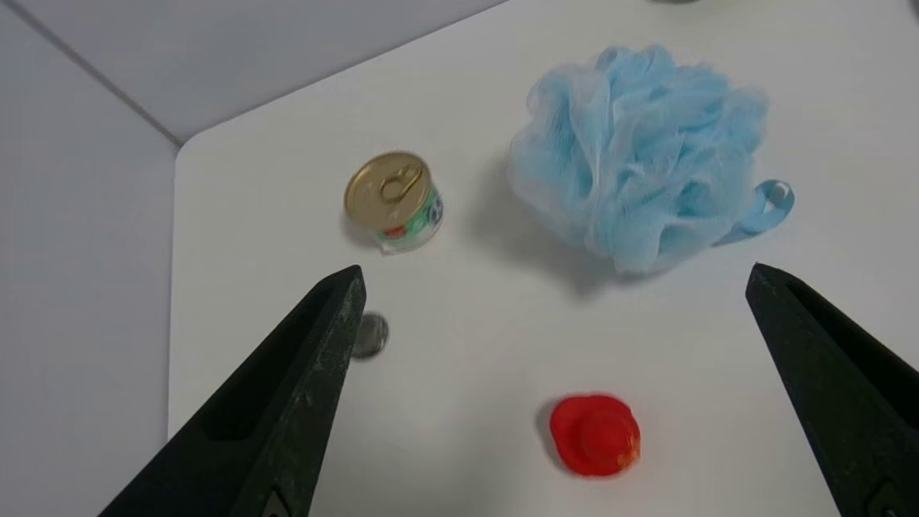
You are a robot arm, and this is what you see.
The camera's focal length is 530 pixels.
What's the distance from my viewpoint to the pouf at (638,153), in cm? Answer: 25.7
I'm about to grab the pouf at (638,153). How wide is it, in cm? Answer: 13.3
